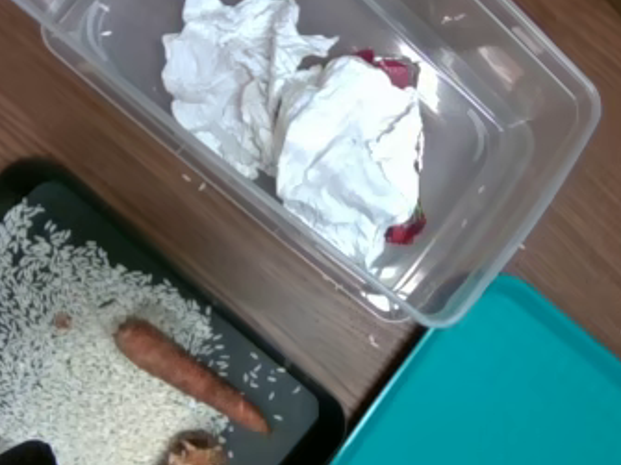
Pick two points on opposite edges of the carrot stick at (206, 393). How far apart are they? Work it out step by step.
True size ≈ 11.6 cm
Endpoints: (119, 326), (256, 431)
Size in the image = √((256 − 119)² + (431 − 326)²) = 173 px
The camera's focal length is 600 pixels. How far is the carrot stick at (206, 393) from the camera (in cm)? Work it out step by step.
Depth = focal length × true size / size in the image = 600 × 11.6 / 173 = 40.2 cm
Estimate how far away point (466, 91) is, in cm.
45.5
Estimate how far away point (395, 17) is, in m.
0.44
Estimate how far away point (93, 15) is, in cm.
39.0
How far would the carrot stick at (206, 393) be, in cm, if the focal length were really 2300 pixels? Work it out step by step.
Depth = focal length × true size / size in the image = 2300 × 11.6 / 173 = 154.2 cm
